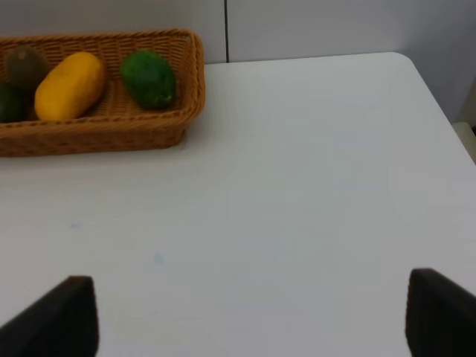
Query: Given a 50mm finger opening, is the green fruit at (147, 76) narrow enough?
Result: no
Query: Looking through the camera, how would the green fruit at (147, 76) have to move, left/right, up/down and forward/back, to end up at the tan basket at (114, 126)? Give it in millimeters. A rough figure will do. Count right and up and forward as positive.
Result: -22, -71, -70
